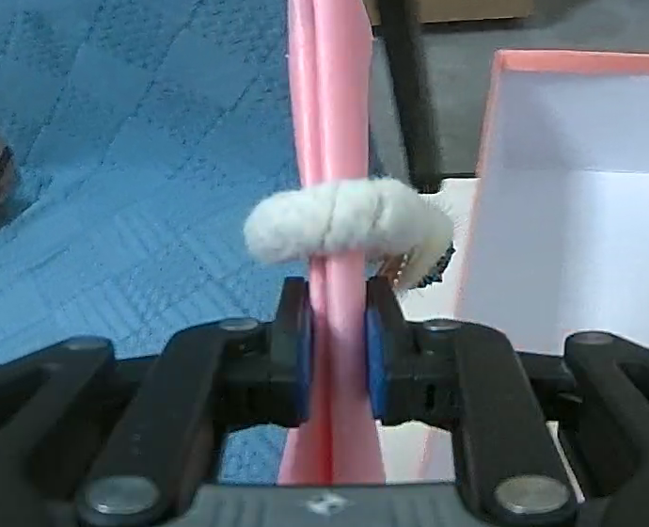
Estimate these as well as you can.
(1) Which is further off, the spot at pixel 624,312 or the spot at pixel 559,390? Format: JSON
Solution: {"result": "spot at pixel 624,312"}
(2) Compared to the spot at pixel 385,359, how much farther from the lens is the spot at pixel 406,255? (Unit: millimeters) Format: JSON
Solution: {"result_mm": 34}
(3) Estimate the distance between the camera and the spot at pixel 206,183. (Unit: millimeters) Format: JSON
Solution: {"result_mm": 552}
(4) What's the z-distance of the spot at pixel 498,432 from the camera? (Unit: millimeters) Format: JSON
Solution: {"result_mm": 72}
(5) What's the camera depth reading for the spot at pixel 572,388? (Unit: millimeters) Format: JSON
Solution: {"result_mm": 89}
